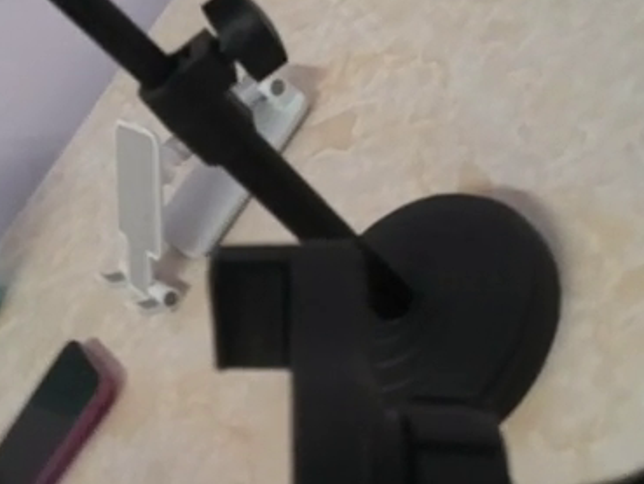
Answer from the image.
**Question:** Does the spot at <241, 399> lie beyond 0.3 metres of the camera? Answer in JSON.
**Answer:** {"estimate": true}

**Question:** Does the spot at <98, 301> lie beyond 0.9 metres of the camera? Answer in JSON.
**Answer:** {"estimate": false}

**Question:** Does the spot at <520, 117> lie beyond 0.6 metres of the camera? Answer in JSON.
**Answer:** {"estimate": false}

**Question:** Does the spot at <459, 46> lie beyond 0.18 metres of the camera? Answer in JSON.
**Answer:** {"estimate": true}

